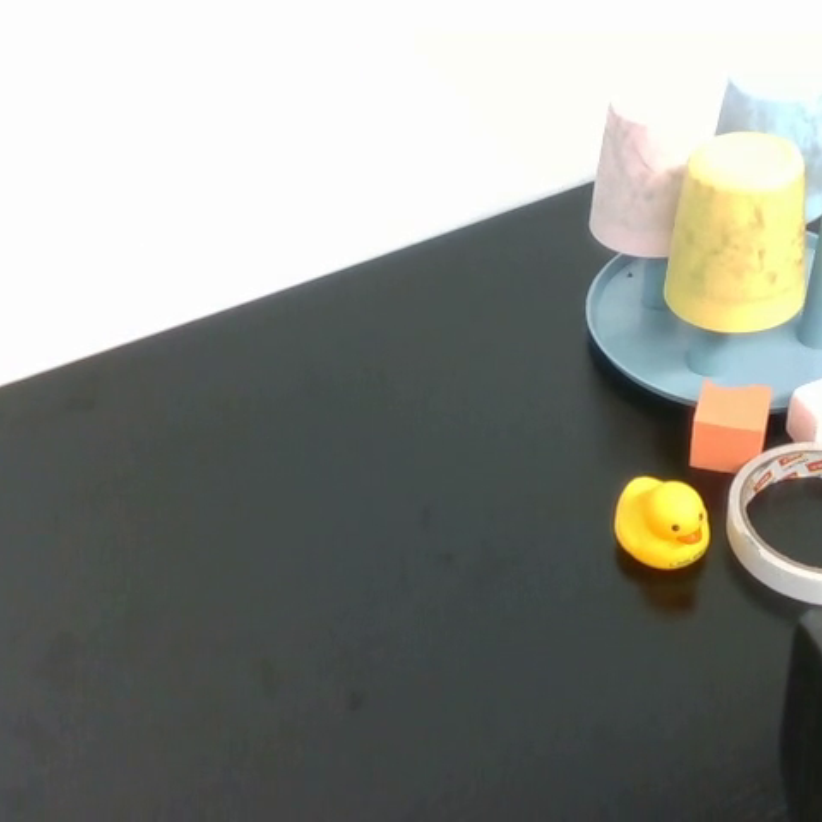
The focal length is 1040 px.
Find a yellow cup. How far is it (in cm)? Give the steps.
Pixel: (737, 240)
Opposite edges: (735, 134), (735, 331)
Size in pixels = 331 - 134 = 197 px
Actual size ≈ 11.1 cm
Distance = focal length · actual size / size in pixels = 1040 · 11.1 / 197 = 58.6 cm
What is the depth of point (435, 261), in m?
0.801
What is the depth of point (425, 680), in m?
0.522
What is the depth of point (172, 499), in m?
0.631
